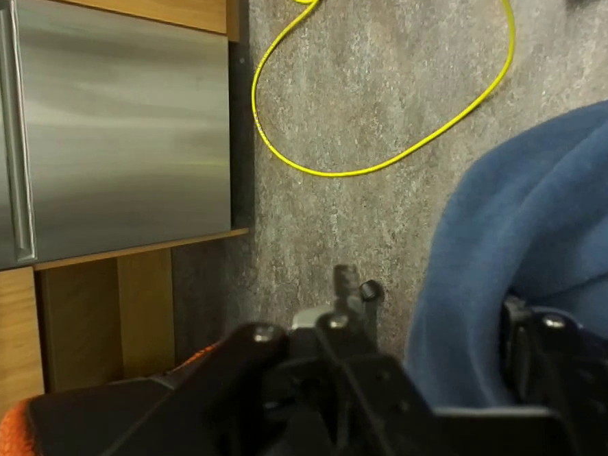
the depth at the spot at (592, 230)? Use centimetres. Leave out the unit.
15.3
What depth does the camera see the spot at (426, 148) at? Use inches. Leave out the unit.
44.9
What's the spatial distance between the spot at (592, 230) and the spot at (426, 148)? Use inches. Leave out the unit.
40.3
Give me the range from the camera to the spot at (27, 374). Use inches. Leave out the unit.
46.5
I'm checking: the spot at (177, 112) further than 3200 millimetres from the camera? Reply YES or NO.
NO
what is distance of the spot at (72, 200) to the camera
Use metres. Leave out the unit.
1.209
